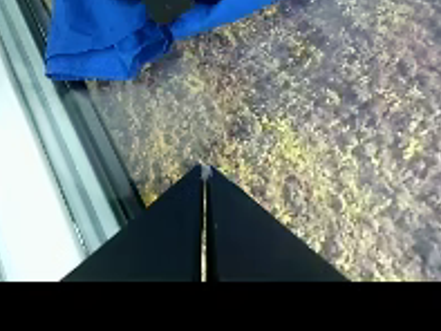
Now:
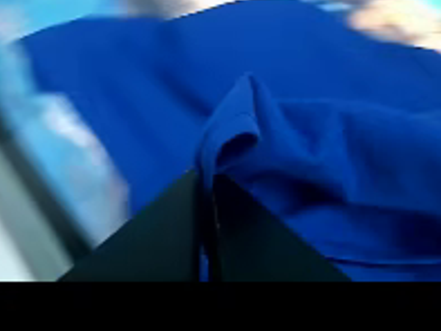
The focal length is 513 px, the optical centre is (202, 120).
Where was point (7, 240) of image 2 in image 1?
[52, 153]
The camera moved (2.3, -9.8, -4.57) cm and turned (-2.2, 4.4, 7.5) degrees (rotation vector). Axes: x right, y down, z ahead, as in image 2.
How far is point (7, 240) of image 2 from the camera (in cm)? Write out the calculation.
In image 1: (52, 153)
Lens distortion: small
Without the rotation = (52, 153) rotated by (2.2, -4.4, -7.5) degrees = (13, 156)
Disparity in y = 156 − 240 = -84 px
Pixels from centre = 156 − 120 = 36 px
Depth = (focal length × move down − pixels from centre × move ahead) / disparity = (513 × (-9.8) − 36 × (-4.57)) / (-84) = (-5027.4 − (-164.52)) / (-84) = -4862.88 / (-84) = 57.9 cm
